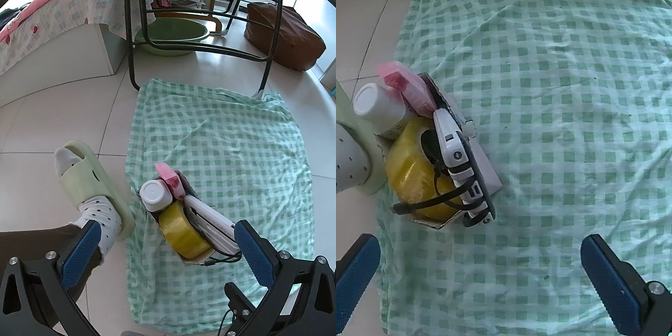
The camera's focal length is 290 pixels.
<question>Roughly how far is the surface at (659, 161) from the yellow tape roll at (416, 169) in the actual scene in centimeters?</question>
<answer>34.8 centimeters</answer>
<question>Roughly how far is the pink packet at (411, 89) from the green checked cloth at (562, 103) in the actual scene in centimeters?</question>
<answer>22.3 centimeters</answer>
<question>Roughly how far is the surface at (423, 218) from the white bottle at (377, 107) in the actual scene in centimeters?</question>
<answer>16.1 centimeters</answer>
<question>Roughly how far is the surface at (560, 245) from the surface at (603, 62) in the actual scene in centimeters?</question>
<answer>29.5 centimeters</answer>
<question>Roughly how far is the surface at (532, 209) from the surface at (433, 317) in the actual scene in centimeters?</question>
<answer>27.0 centimeters</answer>
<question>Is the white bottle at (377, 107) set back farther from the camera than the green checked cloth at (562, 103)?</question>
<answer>No</answer>
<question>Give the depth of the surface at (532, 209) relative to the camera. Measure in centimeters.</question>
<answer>39.1 centimeters</answer>
